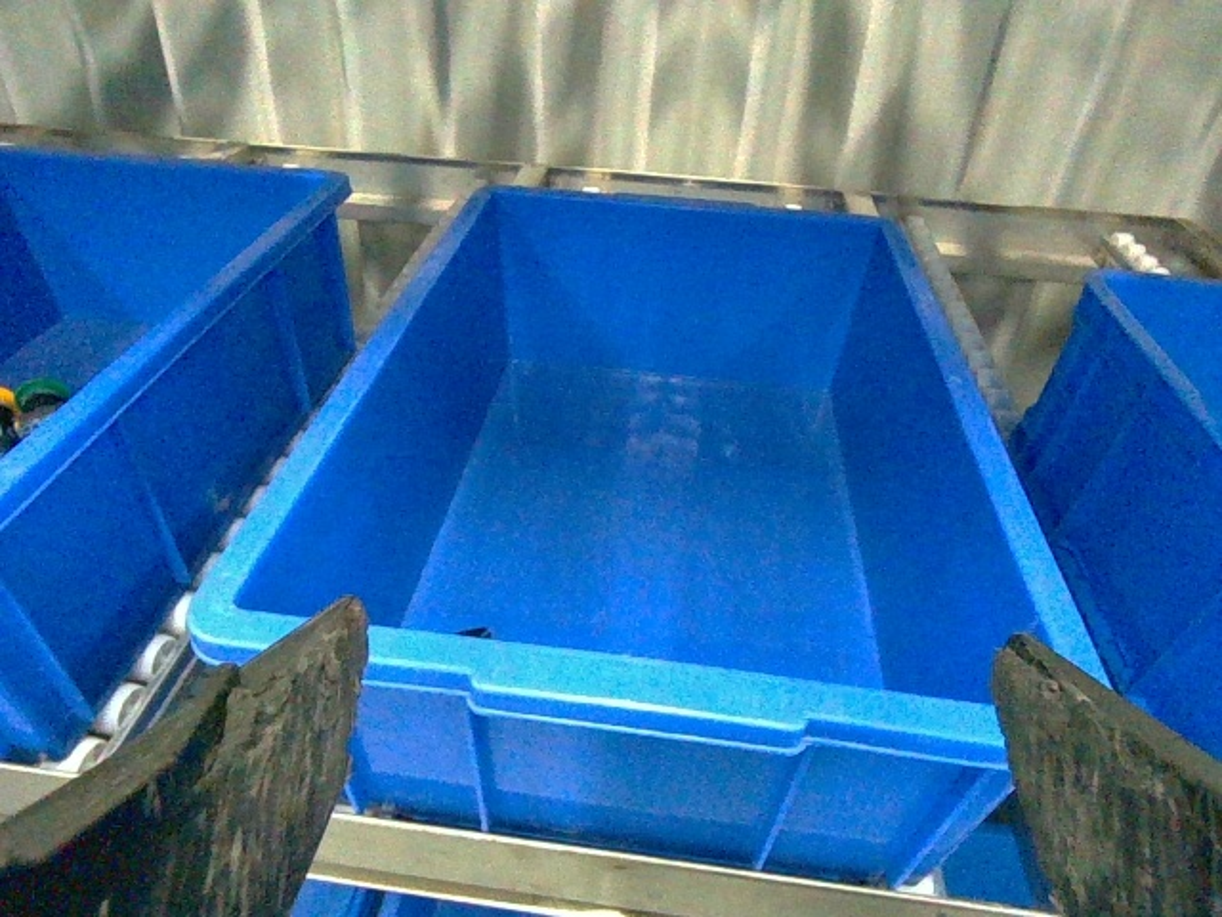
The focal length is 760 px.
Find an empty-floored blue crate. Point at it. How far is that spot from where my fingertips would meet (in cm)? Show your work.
Where the fingertips would meet: pixel (677, 630), depth ≈ 10.2 cm
Empty-floored blue crate: pixel (673, 449), depth ≈ 68.0 cm
Ahead = object depth − fingertip depth = 68.0 − 10.2 = 57.8 cm
Right of the fingertips ≈ 4.6 cm
Down from the fingertips ≈ -3.9 cm
Straight-line distance = √(ahead² + right² + down²) = √(57.8² + 4.6² + (-3.9)²) = 58.1 cm
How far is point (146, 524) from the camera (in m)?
0.46
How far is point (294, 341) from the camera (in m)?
0.59
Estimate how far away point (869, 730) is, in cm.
26.5
